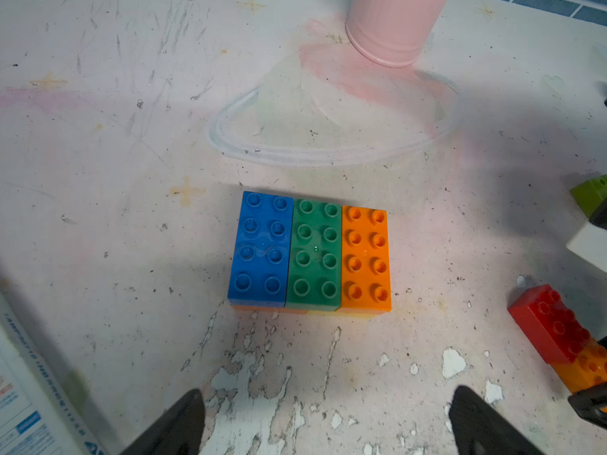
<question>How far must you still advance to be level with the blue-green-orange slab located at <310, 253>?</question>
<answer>8.1cm</answer>
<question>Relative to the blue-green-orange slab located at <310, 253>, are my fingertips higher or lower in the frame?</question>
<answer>Lower</answer>
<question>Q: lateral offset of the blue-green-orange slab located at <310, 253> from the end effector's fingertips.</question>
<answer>Left 1.1cm</answer>
